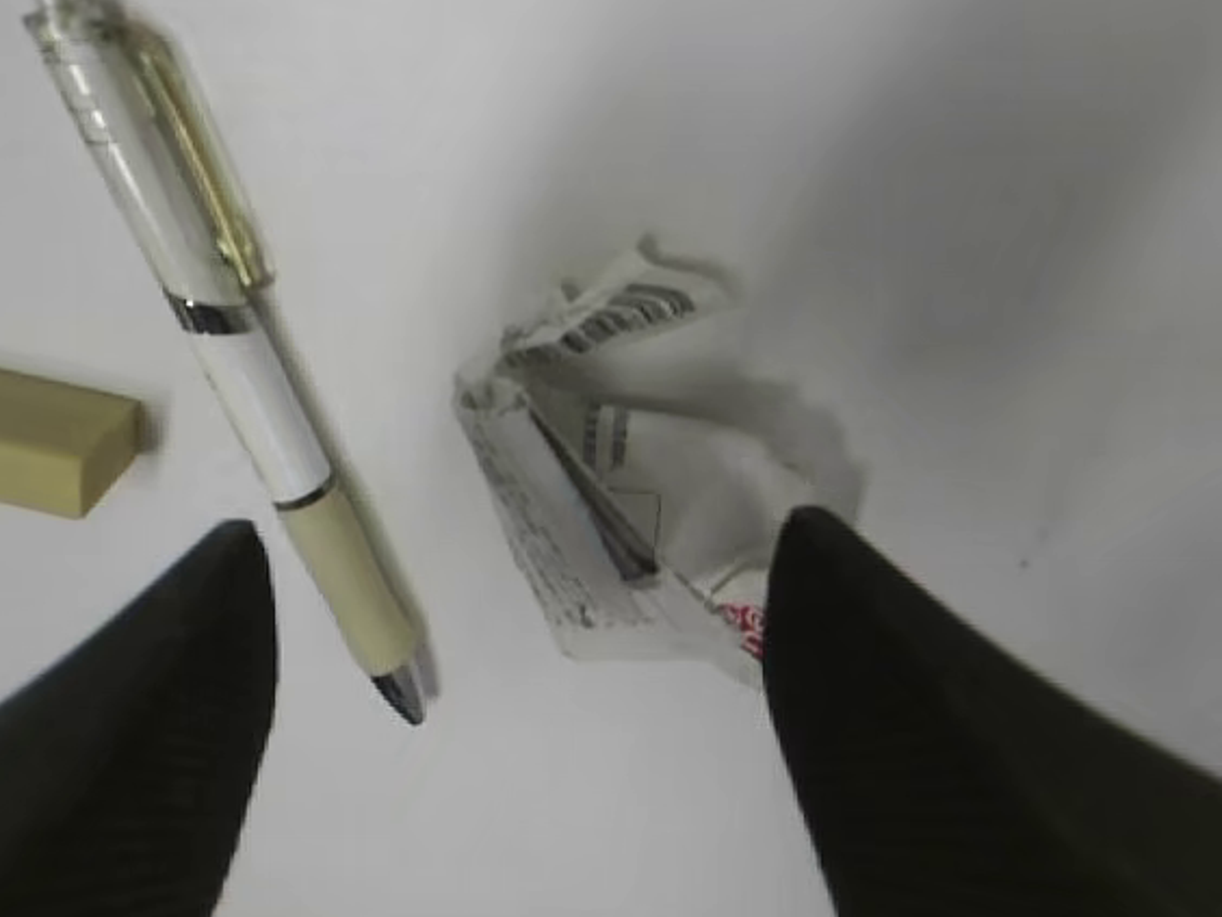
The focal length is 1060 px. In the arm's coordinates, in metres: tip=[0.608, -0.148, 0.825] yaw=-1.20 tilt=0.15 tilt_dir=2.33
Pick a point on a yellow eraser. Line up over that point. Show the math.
Yellow eraser: pixel (20, 438)
Spot straight below the gripper: (543, 490)
Gap right in the image ≈ -0.085 m
Gap up in the image ≈ -0.010 m (measured in the arm's xy plane; from this camera angle, the point appears above the landing spot)
Image right, in the arm's axes = (cos(yaw), sin(yaw)) = (cos(-1.20), sin(-1.20)) = (0.362, -0.932)
Image up, in the arm's axes = (-sin(yaw), cos(yaw)) = (0.932, 0.362)
Move = gap right × image right + gap up × image up = -0.085 × (0.362, -0.932) + (-0.010) × (0.932, 0.362) = (-0.040, 0.076) m
Target = tip + move = (0.608, -0.148) + (-0.040, 0.076) = (0.568, -0.072) m
Length of the move = √((-0.040)² + 0.076²) = 0.086 m
Lined up before moving (within 0.02 m)? 0.086 ≥ 0.02, so no
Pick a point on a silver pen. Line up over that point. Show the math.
Silver pen: pixel (118, 74)
Spot straight below the gripper: (543, 490)
Gap right in the image ≈ -0.064 m
Gap up in the image ≈ 0.046 m
Image right, in the arm's axes = (cos(yaw), sin(yaw)) = (cos(-1.20), sin(-1.20)) = (0.362, -0.932)
Image up, in the arm's axes = (-sin(yaw), cos(yaw)) = (0.932, 0.362)
Move = gap right × image right + gap up × image up = -0.064 × (0.362, -0.932) + 0.046 × (0.932, 0.362) = (0.020, 0.076) m
Target = tip + move = (0.608, -0.148) + (0.020, 0.076) = (0.628, -0.072) m
Length of the move = √(0.020² + 0.076²) = 0.079 m
Lined up before moving (within 0.02 m)? 0.079 ≥ 0.02, so no
